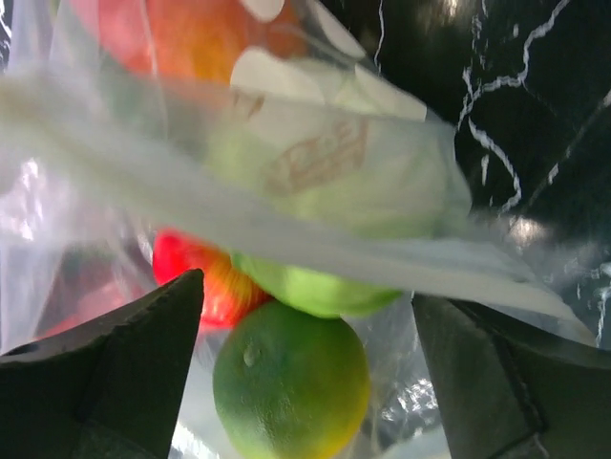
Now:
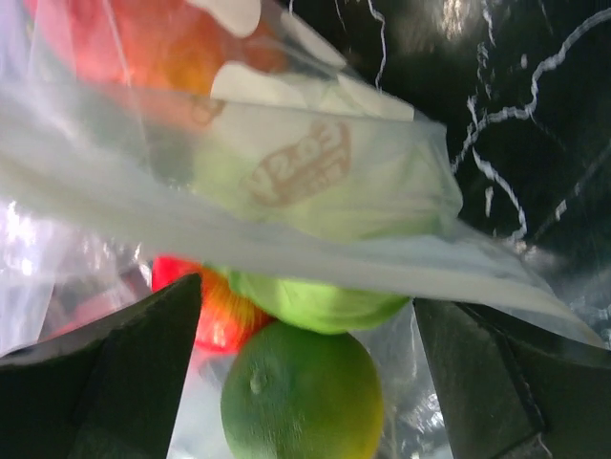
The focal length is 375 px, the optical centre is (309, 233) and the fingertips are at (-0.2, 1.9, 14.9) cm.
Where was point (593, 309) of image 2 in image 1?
[585, 270]
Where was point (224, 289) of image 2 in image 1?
[225, 264]
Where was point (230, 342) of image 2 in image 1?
[226, 317]
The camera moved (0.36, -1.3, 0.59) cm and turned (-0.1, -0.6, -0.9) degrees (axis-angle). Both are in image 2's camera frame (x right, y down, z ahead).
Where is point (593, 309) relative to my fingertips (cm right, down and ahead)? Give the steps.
Same point in image 1: (585, 270)
Lens distortion: small
Without the rotation = (585, 270) rotated by (0.1, 0.6, 0.9) degrees = (590, 274)
Parallax in y = 274 − 309 = -35 px
Pixels from centre = 274 − 233 = 41 px
Depth = (focal length × move down − pixels from centre × move ahead) / parallax = (375 × (-1.3) − 41 × 0.59) / (-35) = (-487.5 − 24.19) / (-35) = -511.69 / (-35) = 14.6 cm
Right of the camera = (x − centre x) × depth / focal length = (593 − 309) × 14.6 / 375 = 11.1 cm
Down from the camera = (y − centre y) × depth / focal length = (309 − 233) × 14.6 / 375 = 3.0 cm
From the fingertips = (right, down, depth) − fingertips = (11.1, 3.0, 14.6) − (-0.2, 1.9, 14.9) = (11.3, 1.1, -0.3) cm
If I closed now, would that point be between the fingertips? no
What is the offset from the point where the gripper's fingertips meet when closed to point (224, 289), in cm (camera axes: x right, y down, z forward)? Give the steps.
Same point in image 1: (225, 264)
Lens distortion: small
Without the rotation = (225, 264) rotated by (0.1, 0.6, 0.9) degrees = (229, 262)
Parallax in y = 262 − 289 = -27 px
Pixels from centre = 262 − 233 = 29 px
Depth = (focal length × move down − pixels from centre × move ahead) / parallax = (375 × (-1.3) − 29 × 0.59) / (-27) = (-487.5 − 17.11) / (-27) = -504.61 / (-27) = 18.7 cm
Right of the camera = (x − centre x) × depth / focal length = (224 − 309) × 18.7 / 375 = -4.2 cm
Down from the camera = (y − centre y) × depth / focal length = (289 − 233) × 18.7 / 375 = 2.8 cm
From the fingertips = (right, down, depth) − fingertips = (-4.2, 2.8, 18.7) − (-0.2, 1.9, 14.9) = (-4.0, 0.9, 3.8) cm
If I closed now, would that point be between the fingertips? no
